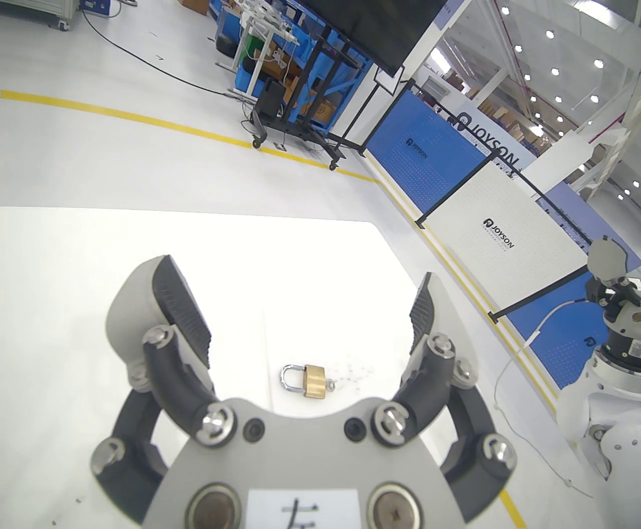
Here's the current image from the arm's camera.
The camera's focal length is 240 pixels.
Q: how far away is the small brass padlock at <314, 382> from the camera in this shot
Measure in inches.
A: roughly 14.0 inches
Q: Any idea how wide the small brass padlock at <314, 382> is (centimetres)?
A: roughly 4.3 centimetres
